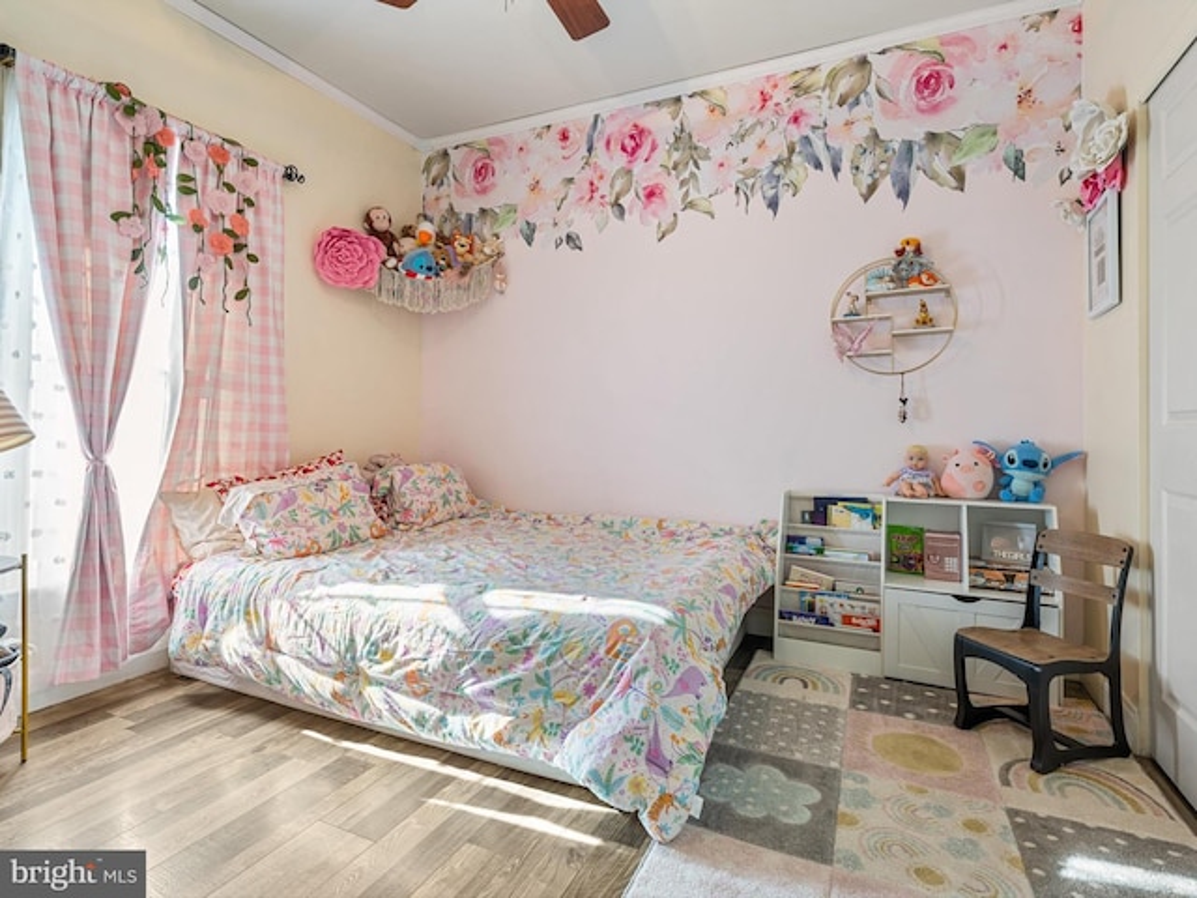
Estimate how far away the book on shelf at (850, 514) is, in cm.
272.7
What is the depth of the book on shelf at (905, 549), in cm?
266.4
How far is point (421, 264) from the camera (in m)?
3.369
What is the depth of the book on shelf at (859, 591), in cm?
270.5
